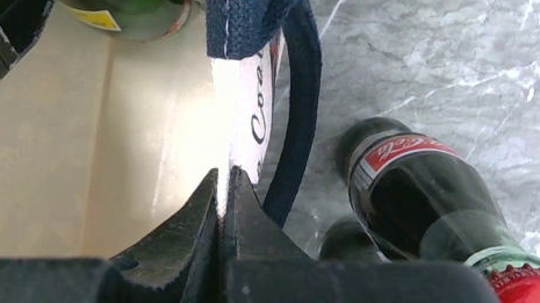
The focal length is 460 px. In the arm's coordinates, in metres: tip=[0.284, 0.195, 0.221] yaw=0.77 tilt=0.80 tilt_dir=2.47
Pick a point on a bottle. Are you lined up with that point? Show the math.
Bottle: pixel (424, 202)
Going straight down, the gripper lands at: (276, 125)
Gap right in the picture ≈ 0.070 m
Gap up in the picture ≈ -0.013 m
Picture right, in the arm's axes = (cos(yaw), sin(yaw)) = (cos(0.77), sin(0.77)) = (0.718, 0.696)
Picture up, in the arm's axes = (-sin(yaw), cos(yaw)) = (-0.696, 0.718)
Move = gap right · picture right + gap up · picture up = 0.070 · (0.718, 0.696) + (-0.013) · (-0.696, 0.718) = (0.059, 0.039) m
Goal = tip + move = (0.284, 0.195) + (0.059, 0.039) = (0.343, 0.234) m
Length of the move = √(0.059² + 0.039²) = 0.071 m
Lined up (within 0.02 m)? 0.071 ≥ 0.02, so no
